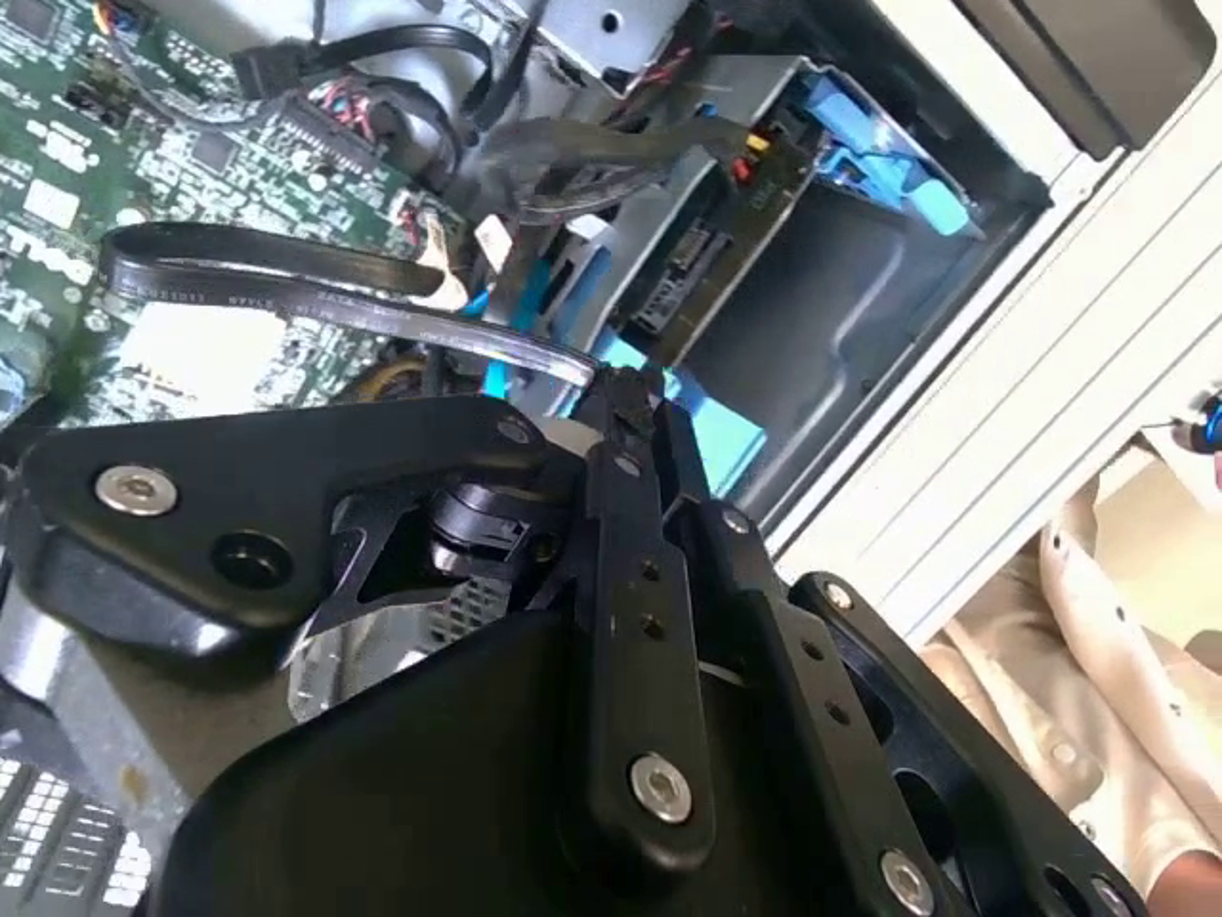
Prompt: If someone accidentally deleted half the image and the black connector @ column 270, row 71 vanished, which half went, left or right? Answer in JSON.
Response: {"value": "left"}

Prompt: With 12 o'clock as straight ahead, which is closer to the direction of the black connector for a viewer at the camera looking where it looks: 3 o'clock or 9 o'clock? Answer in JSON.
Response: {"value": "9 o'clock"}

